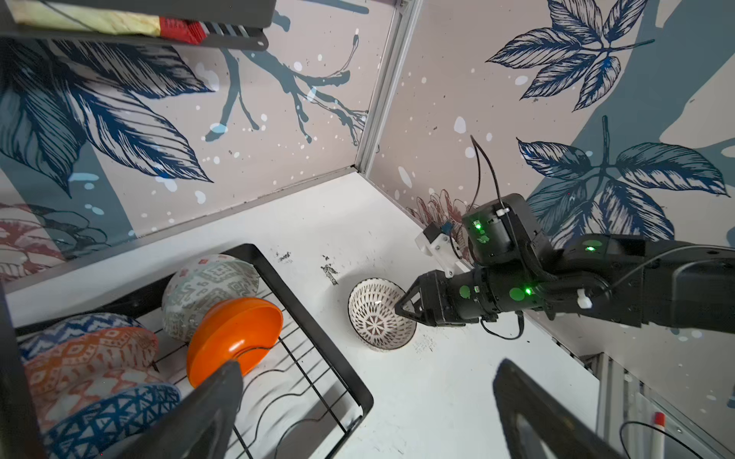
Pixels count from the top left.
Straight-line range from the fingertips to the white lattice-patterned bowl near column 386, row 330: 36.9 centimetres.
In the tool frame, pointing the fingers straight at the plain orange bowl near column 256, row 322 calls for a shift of 14.1 centimetres to the left and 17.3 centimetres down.
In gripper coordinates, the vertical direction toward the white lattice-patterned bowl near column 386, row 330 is down.
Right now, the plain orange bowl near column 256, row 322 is 29.3 centimetres from the gripper tips.
